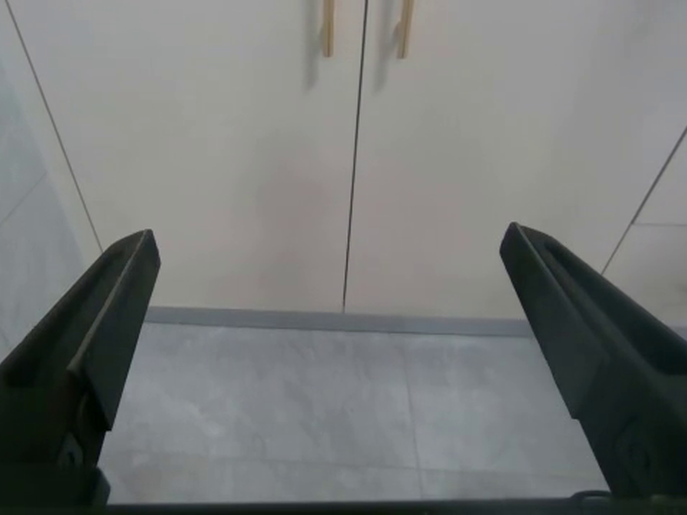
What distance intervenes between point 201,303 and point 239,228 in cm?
20.4

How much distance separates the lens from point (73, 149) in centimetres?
61.7

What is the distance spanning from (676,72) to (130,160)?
2.334 ft

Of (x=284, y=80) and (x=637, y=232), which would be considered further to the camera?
(x=637, y=232)

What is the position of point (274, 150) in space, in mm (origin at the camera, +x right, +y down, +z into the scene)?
(-97, -149, 641)

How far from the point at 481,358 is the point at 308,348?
0.352m

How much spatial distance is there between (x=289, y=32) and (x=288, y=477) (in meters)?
0.684

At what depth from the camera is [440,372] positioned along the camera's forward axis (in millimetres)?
938

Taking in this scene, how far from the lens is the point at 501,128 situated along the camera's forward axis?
2.078 ft

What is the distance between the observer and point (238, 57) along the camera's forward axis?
0.551 m

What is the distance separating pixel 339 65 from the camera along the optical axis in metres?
0.566

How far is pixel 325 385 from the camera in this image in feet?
2.960

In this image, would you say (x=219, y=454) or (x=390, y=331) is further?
(x=390, y=331)

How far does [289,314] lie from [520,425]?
479mm

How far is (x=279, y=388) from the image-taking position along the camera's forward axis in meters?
0.891

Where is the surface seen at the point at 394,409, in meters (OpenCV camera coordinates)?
(0.095, 0.286, 0.879)

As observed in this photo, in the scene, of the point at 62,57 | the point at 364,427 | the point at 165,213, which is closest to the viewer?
the point at 62,57

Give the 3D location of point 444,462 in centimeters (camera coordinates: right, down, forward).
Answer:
(17.5, 35.8, 81.9)

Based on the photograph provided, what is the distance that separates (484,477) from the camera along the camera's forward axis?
2.651 ft

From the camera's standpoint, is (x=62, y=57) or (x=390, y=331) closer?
(x=62, y=57)

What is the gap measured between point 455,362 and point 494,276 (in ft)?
0.720

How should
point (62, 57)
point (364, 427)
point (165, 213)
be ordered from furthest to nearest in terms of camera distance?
point (364, 427) → point (165, 213) → point (62, 57)

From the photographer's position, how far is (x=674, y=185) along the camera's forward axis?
0.712 meters
